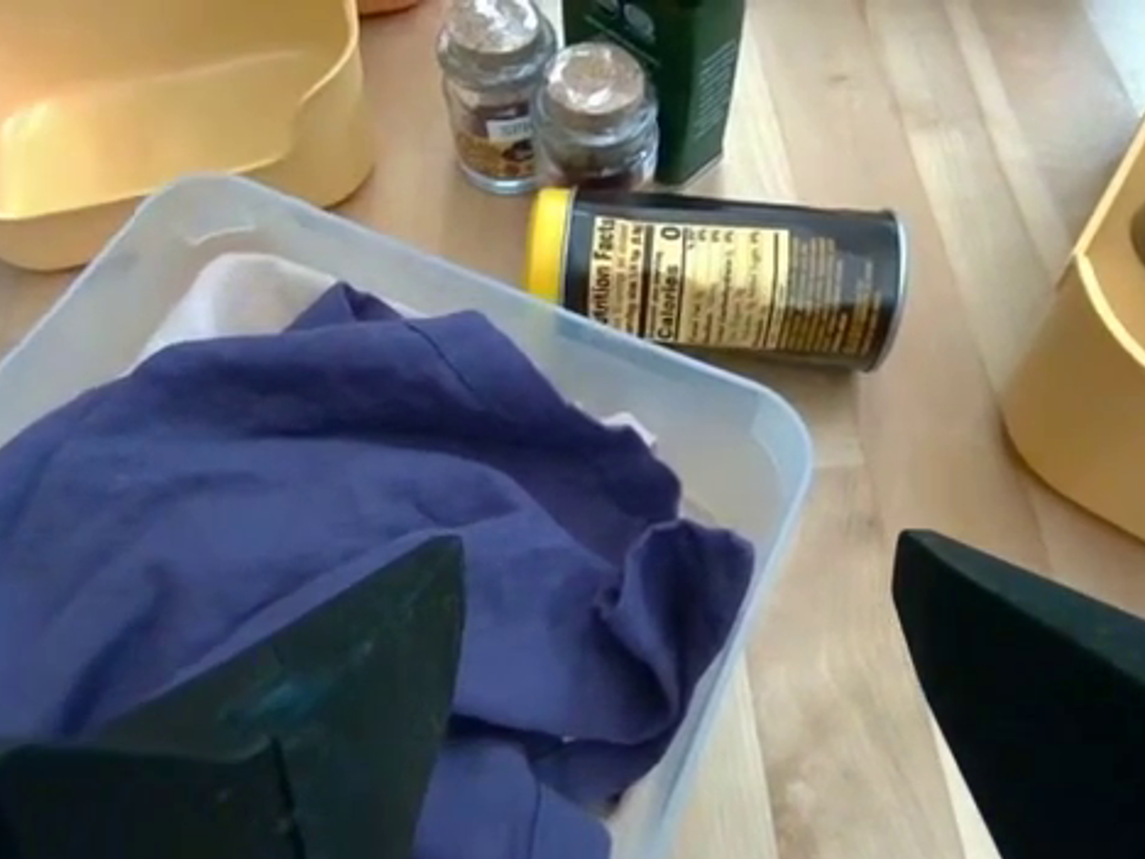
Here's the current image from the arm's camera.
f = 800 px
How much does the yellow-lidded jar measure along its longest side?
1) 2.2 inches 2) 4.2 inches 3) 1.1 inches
2
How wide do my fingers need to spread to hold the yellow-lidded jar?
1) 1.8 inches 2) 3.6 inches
1
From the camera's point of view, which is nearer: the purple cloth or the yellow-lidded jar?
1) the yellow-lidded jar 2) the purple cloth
2
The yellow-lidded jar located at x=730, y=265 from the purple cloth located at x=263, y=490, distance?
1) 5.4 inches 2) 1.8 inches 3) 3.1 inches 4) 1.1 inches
1
